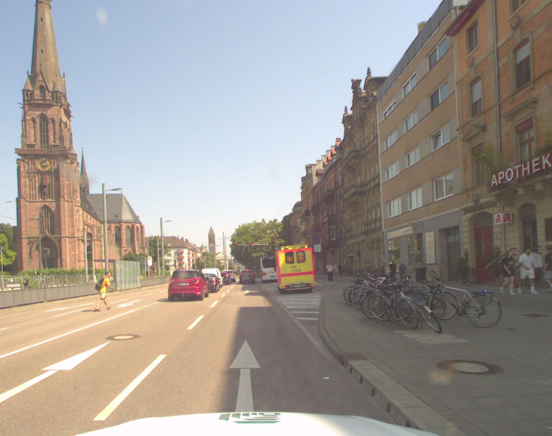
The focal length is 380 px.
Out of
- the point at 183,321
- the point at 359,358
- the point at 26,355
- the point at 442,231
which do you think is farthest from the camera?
the point at 442,231

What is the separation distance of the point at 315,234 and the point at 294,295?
45.9 metres

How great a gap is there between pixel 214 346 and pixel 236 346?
44 cm

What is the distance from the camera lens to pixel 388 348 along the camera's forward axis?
641 cm

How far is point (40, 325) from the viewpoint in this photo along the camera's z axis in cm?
1092

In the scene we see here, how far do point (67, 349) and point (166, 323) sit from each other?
3.66 m

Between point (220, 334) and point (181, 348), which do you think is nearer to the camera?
point (181, 348)

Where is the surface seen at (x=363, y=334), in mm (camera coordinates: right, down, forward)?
(1789, 2404, 7811)

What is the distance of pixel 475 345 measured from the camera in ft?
21.4

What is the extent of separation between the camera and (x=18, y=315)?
49.8ft

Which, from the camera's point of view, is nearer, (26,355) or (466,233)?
(26,355)

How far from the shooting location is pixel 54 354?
6454mm

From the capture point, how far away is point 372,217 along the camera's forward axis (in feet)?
135

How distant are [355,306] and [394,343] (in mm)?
6033

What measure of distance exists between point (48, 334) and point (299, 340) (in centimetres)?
626

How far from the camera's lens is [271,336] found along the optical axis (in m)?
8.32

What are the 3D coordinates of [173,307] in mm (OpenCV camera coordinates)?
(-4439, 3781, 15561)

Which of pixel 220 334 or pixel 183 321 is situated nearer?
pixel 220 334

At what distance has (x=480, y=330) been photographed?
316 inches

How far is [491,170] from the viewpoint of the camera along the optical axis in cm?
1964

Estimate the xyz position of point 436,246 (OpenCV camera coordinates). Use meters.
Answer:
(11.02, 2.12, 27.29)

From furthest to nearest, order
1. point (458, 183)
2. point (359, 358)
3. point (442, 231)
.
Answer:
point (442, 231) → point (458, 183) → point (359, 358)

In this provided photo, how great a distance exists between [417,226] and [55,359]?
2834 centimetres
